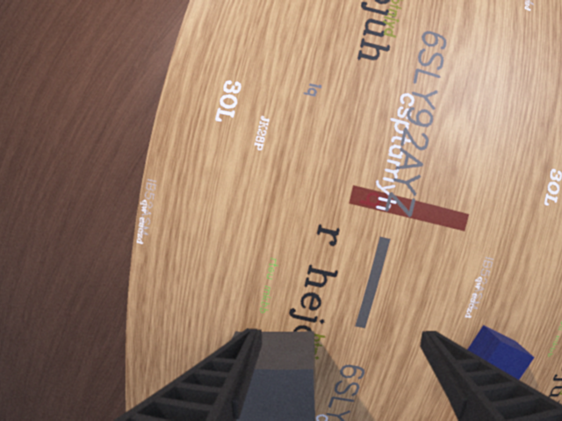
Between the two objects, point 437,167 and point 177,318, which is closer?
point 437,167

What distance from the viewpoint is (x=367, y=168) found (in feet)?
0.567

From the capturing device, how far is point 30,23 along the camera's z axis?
0.873 m

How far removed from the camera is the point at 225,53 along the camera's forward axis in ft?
0.571

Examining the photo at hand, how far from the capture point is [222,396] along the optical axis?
0.071 m

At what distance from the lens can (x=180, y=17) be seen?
82.4 cm

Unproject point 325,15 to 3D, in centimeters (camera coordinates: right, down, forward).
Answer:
(2.2, -10.4, 16.7)

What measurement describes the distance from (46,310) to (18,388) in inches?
19.62

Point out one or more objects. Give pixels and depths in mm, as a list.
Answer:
- block (501, 352): 151 mm

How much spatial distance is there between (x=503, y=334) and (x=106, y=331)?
1054 millimetres

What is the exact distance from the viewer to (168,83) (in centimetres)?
17.9

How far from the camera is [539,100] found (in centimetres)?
15.8

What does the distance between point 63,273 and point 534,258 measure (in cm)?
113.5

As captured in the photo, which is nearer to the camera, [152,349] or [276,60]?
[276,60]

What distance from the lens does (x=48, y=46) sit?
2.863 ft

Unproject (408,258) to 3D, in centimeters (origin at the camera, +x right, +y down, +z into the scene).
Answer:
(6.7, 2.5, 17.5)

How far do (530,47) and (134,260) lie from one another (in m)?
0.265
